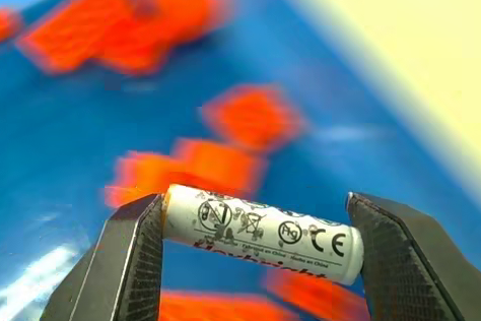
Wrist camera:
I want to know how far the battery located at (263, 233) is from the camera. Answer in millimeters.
Roughly 94 millimeters.

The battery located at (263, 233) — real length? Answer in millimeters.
Roughly 47 millimeters.

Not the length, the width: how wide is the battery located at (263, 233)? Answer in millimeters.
Roughly 14 millimeters.

